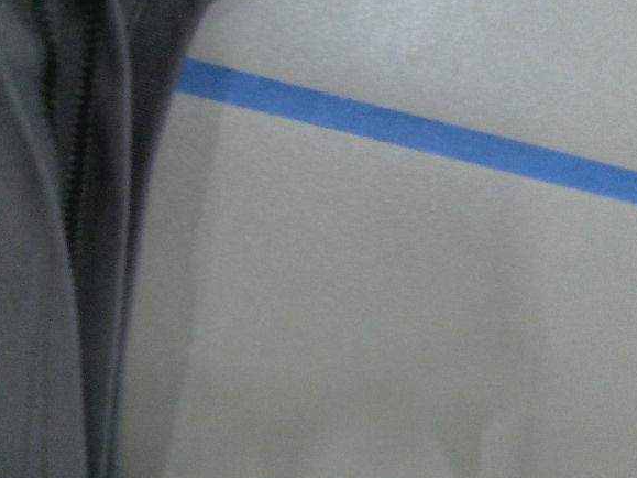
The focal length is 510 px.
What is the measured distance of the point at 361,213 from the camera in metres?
0.159

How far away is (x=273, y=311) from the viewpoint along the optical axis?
0.518 ft

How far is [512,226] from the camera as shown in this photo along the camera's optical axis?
0.542 feet

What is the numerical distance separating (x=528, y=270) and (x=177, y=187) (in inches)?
4.50

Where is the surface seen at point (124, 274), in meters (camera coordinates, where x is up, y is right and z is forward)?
(-0.011, -0.061, 0.159)

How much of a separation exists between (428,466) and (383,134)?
108mm

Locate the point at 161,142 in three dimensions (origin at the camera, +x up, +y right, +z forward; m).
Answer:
(0.028, -0.047, 0.150)

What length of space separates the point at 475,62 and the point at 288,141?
2.51 inches

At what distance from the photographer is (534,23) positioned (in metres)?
0.160

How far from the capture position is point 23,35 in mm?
149

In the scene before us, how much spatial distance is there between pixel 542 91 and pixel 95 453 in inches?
7.16

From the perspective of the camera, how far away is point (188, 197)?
5.96 inches

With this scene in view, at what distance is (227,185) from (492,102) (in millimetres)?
87

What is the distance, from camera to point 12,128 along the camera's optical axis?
0.149 m

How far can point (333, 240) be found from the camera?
15.9 cm

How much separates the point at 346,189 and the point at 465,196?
39 millimetres

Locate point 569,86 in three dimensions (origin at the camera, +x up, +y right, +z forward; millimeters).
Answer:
(49, 80, 164)

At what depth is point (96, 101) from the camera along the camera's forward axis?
15.1 cm
